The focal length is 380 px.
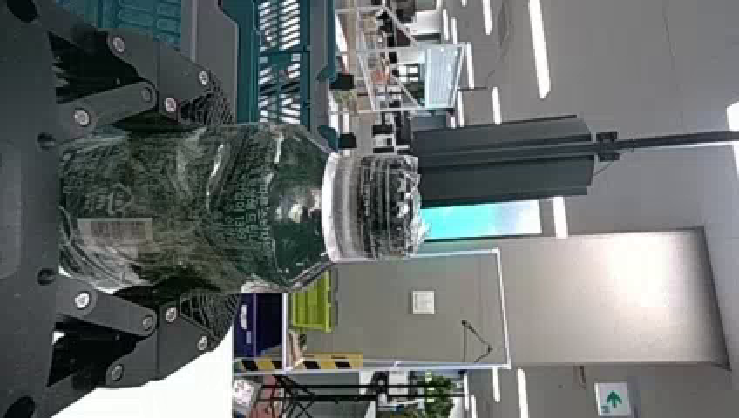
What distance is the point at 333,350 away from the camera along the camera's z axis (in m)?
2.169

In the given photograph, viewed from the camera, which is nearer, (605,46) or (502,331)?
(502,331)

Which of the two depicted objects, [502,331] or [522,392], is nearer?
[502,331]

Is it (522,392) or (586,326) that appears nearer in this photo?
(586,326)

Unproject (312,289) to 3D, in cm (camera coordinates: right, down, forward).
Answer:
(-31.9, 42.4, 194.0)

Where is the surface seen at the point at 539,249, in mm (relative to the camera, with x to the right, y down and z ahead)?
(915, 238, 2104)

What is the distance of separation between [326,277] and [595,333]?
1455 millimetres

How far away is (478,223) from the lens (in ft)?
7.343

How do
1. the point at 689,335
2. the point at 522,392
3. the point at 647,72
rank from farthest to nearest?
the point at 522,392, the point at 647,72, the point at 689,335

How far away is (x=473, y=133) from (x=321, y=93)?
1113 mm

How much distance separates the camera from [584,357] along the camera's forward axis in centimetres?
198.4

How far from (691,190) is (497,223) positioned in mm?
1079

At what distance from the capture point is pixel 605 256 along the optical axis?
205.7 cm

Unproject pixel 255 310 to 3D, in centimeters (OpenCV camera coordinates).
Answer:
(-54.8, 47.4, 172.7)

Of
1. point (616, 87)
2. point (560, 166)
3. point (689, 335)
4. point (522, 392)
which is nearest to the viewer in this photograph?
point (560, 166)

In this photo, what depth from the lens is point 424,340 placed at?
211.1 centimetres

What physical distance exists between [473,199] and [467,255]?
25.47 inches

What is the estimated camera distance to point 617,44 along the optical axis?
2833 mm

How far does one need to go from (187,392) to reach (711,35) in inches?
109.77

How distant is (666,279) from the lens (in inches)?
78.94

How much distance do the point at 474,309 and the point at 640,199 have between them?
1.463 meters

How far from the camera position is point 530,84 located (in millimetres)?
4621

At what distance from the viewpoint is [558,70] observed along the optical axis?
3847mm
